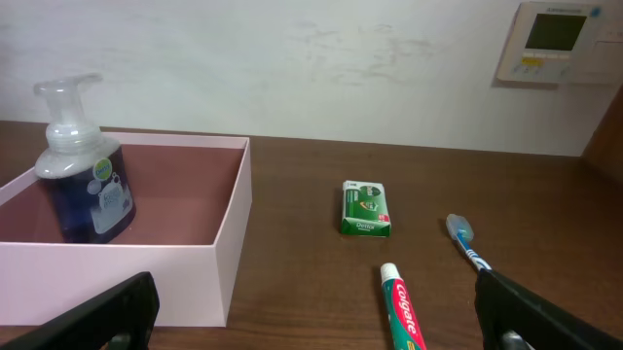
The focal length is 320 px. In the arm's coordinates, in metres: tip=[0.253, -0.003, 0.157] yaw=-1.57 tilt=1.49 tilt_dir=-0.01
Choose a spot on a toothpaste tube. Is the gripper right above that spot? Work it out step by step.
Toothpaste tube: at (396, 306)
Where the gripper would land: below the image
Offset right in the image ~ 0.085 m
Offset up in the image ~ 0.115 m
Image right, in the arm's axes = (cos(yaw), sin(yaw)) = (cos(-1.57), sin(-1.57)) = (0.001, -1.000)
Image up, in the arm's axes = (-sin(yaw), cos(yaw)) = (1.000, 0.001)
Move = offset right * image right + offset up * image up = 0.085 * (0.001, -1.000) + 0.115 * (1.000, 0.001) = (0.115, -0.085) m
New position = tip + move = (0.253, -0.003) + (0.115, -0.085) = (0.368, -0.088) m
Distance to move = sqrt(0.115**2 + (-0.085)**2) = 0.143 m
Lined up (within 0.02 m)? 0.143 >= 0.02, so no
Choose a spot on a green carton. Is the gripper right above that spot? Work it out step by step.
Green carton: at (364, 214)
Where the gripper would land: below the image
Offset right in the image ~ 0.074 m
Offset up in the image ~ 0.238 m
Image right, in the arm's axes = (cos(yaw), sin(yaw)) = (cos(-1.57), sin(-1.57)) = (0.001, -1.000)
Image up, in the arm's axes = (-sin(yaw), cos(yaw)) = (1.000, 0.001)
Move = offset right * image right + offset up * image up = 0.074 * (0.001, -1.000) + 0.238 * (1.000, 0.001) = (0.238, -0.074) m
New position = tip + move = (0.253, -0.003) + (0.238, -0.074) = (0.491, -0.077) m
Distance to move = sqrt(0.238**2 + (-0.074)**2) = 0.249 m
Lined up (within 0.02 m)? 0.249 >= 0.02, so no
